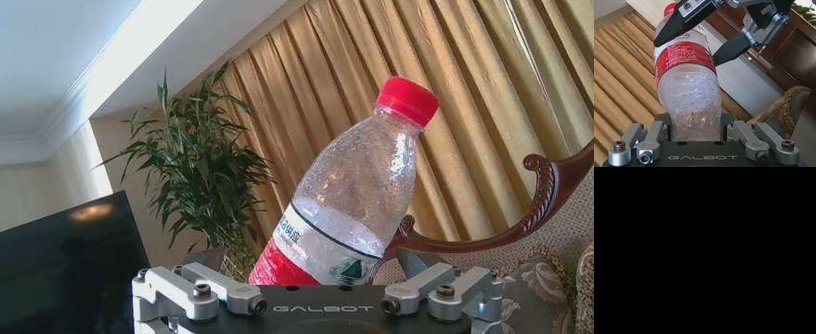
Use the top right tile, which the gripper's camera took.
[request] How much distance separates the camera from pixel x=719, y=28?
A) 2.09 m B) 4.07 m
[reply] A
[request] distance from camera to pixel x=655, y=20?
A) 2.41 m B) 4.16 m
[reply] A
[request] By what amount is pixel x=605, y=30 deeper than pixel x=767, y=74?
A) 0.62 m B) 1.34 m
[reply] A
